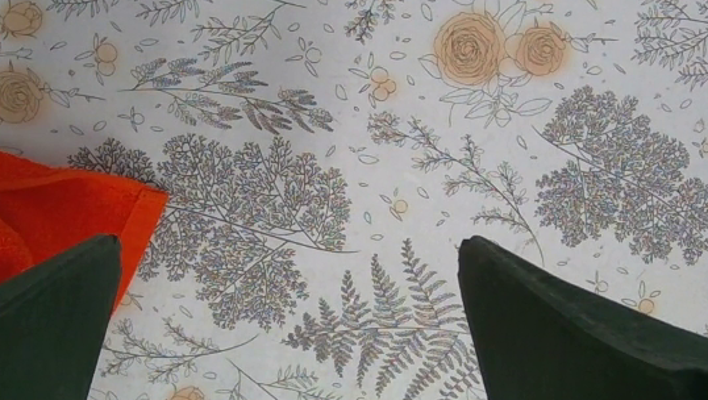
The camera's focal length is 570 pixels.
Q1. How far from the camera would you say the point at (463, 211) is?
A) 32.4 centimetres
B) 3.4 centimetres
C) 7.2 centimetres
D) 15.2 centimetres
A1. A

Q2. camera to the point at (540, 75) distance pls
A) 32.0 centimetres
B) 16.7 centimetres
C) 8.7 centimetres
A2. A

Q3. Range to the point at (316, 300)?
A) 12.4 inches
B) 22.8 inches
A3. A

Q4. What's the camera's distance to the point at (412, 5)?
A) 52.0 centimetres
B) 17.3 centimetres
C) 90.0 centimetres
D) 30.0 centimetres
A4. D

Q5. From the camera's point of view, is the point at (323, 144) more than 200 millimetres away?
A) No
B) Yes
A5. B

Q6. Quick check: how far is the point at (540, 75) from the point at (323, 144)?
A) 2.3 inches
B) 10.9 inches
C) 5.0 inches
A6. C

